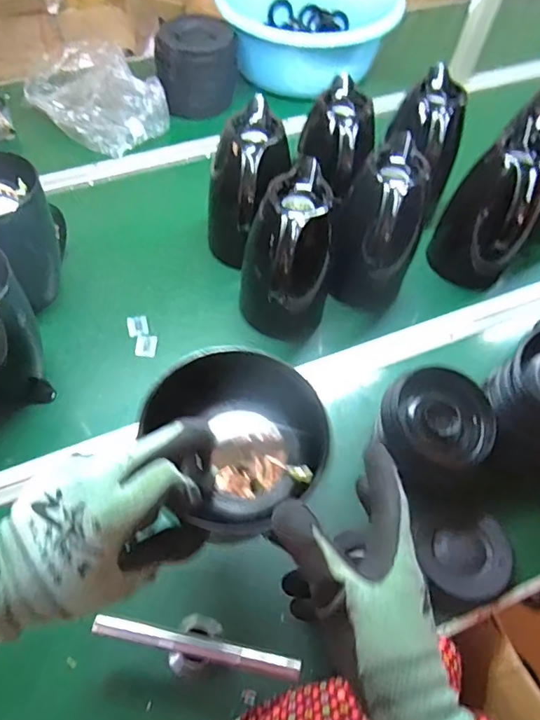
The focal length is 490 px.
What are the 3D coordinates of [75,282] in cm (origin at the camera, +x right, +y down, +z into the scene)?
(-31.1, -12.0, 77.9)

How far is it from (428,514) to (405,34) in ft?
3.716

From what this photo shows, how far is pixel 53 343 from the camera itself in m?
0.693

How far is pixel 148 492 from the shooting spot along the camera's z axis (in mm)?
258

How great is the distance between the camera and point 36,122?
1.008 metres

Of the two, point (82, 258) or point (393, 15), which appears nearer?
point (82, 258)

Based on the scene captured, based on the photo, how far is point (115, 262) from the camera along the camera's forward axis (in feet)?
2.695

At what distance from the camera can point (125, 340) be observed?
28.09 inches

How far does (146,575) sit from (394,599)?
0.147m

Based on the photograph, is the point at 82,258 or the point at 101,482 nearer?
the point at 101,482

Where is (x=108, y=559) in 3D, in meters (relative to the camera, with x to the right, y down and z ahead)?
(-0.087, 0.107, 0.248)

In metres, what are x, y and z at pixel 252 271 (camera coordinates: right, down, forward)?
(-0.026, -0.118, 0.693)

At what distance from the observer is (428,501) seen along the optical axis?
56.4cm

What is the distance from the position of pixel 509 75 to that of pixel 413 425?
102.6 cm

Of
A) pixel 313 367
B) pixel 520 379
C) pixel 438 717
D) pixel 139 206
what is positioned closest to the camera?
pixel 438 717

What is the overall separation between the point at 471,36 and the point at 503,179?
0.573 metres

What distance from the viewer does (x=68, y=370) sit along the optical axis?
671 mm

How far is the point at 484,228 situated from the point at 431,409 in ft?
1.115

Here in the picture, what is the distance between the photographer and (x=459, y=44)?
1.137 metres

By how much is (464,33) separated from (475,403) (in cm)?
89.5

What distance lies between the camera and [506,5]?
142.5 cm

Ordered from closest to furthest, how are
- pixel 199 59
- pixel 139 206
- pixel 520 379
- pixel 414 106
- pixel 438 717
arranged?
pixel 438 717, pixel 520 379, pixel 414 106, pixel 139 206, pixel 199 59

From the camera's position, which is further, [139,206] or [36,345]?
[139,206]
